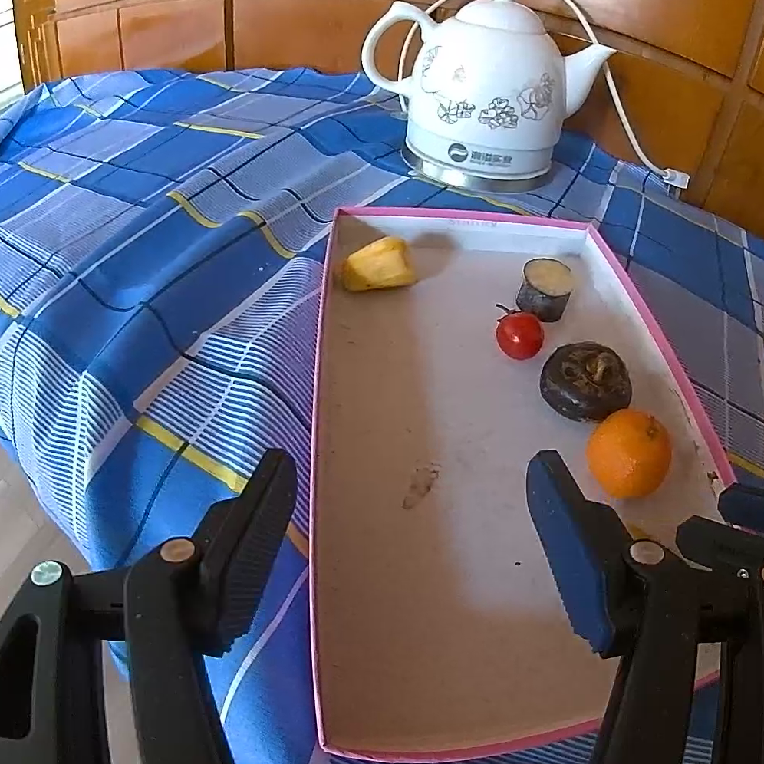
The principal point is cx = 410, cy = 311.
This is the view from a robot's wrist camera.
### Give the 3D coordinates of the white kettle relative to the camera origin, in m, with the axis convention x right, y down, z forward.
(0.068, -0.200, 0.350)

